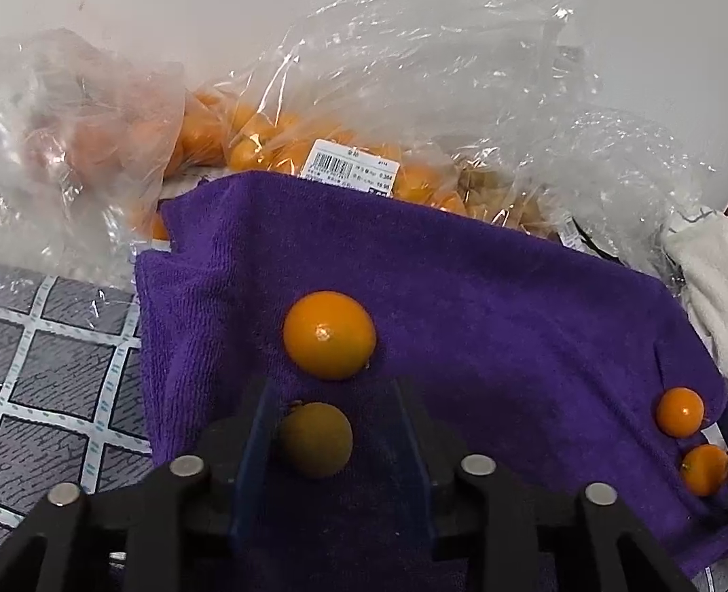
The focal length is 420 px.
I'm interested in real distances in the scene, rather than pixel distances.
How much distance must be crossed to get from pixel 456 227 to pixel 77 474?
0.212 metres

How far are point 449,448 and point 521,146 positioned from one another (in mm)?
290

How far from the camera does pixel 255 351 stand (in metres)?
0.150

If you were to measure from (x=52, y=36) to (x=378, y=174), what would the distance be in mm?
225

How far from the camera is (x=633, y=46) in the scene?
30.6cm

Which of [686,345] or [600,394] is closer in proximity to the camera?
[600,394]

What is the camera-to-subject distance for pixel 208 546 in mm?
63

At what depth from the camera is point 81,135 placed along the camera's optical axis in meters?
0.163

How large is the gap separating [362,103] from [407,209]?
108 millimetres

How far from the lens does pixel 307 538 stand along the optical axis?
0.374 feet

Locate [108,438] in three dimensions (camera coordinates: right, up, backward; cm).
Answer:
(-8.4, -4.9, -11.4)

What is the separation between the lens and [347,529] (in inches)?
4.74

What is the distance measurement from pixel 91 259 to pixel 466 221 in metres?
0.194

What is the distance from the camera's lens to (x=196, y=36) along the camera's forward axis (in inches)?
10.32

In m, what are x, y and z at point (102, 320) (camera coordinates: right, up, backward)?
(-0.104, -0.011, -0.143)

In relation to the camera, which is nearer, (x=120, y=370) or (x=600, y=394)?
(x=120, y=370)

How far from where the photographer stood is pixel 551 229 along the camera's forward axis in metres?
0.282

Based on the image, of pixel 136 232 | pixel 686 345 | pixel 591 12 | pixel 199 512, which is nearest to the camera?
pixel 199 512

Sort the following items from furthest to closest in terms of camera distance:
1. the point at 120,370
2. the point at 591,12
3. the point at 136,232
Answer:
the point at 591,12 → the point at 136,232 → the point at 120,370

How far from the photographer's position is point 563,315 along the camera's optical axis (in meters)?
0.251

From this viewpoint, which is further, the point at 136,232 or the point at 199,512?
the point at 136,232

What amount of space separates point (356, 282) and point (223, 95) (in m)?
0.172

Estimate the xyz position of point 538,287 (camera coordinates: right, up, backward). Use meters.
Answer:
(0.112, 0.004, -0.251)
